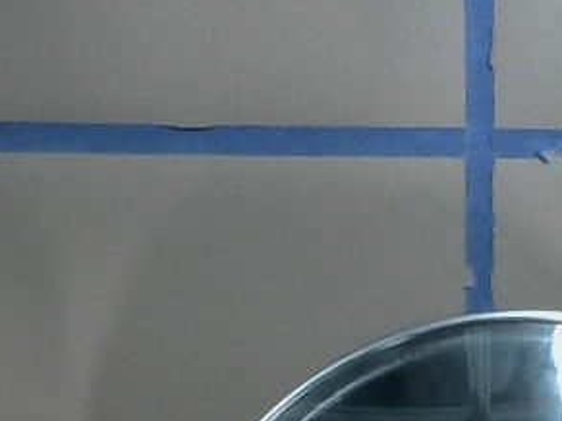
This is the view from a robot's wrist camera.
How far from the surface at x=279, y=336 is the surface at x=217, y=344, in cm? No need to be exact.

2 centimeters

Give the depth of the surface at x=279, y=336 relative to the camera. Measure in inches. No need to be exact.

12 inches

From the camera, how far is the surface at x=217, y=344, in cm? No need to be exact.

30 centimeters

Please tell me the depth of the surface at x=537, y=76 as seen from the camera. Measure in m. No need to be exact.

0.30 meters

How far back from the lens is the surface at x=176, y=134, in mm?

310 millimeters

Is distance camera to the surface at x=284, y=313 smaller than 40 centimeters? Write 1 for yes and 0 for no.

1

